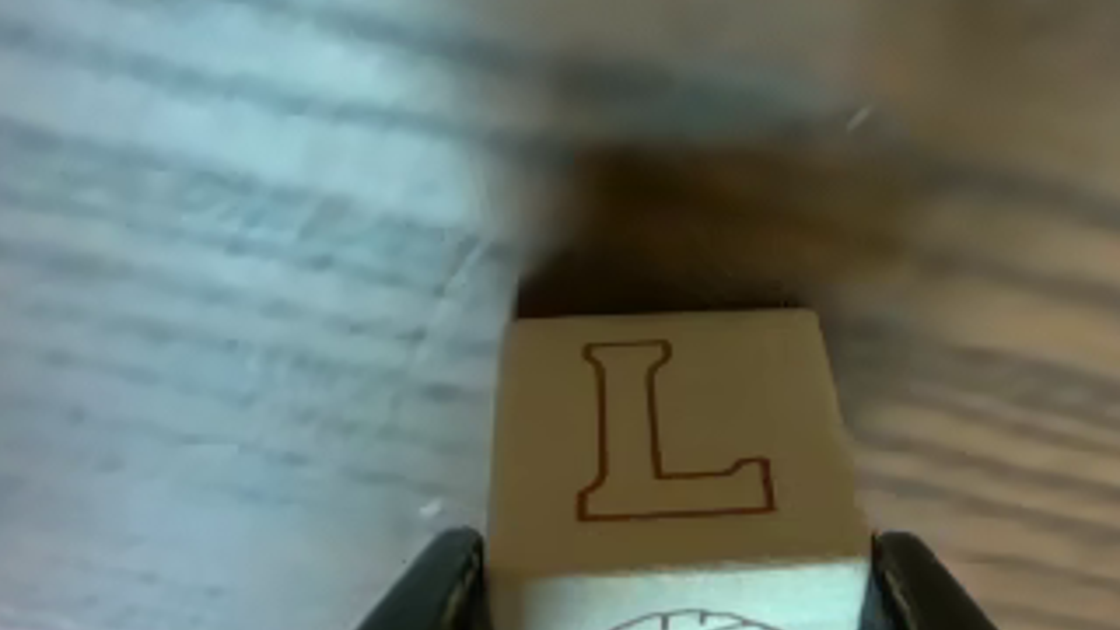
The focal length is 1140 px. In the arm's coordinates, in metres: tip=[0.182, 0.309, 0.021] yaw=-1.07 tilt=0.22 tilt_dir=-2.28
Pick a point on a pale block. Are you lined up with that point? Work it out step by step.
Pale block: pixel (680, 540)
Spot straight below the gripper: (673, 596)
Error right in the image ≈ 0.001 m
Error up in the image ≈ 0.008 m
Image right, in the arm's axes = (cos(yaw), sin(yaw)) = (cos(-1.07), sin(-1.07)) = (0.480, -0.877)
Image up, in the arm's axes = (-sin(yaw), cos(yaw)) = (0.877, 0.480)
Move = error right × image right + error up × image up = 0.001 × (0.480, -0.877) + 0.008 × (0.877, 0.480) = (0.007, 0.003) m
Target = tip + move = (0.182, 0.309) + (0.007, 0.003) = (0.189, 0.312) m
Length of the move = √(0.007² + 0.003²) = 0.008 m
Lined up (within 0.02 m)? 0.008 < 0.02, so yes
